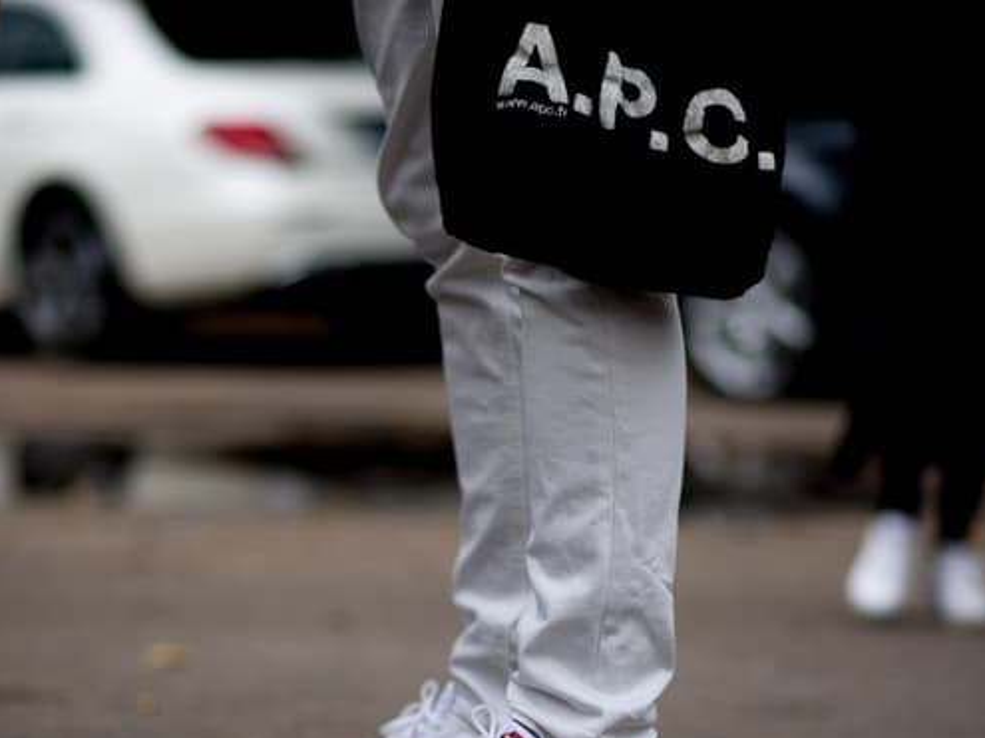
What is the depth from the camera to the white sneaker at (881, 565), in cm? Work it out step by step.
Edges: (894, 512), (870, 618)
Actual size parallel to the image plane ~ 24.3 cm
Size in pixels = sqrt((894 - 870)**2 + (618 - 512)**2) = 109 px
Focal length ~ 2440 px
Depth = focal length * actual size / size in pixels = 2440 * 24.3 / 109 = 544.0 cm
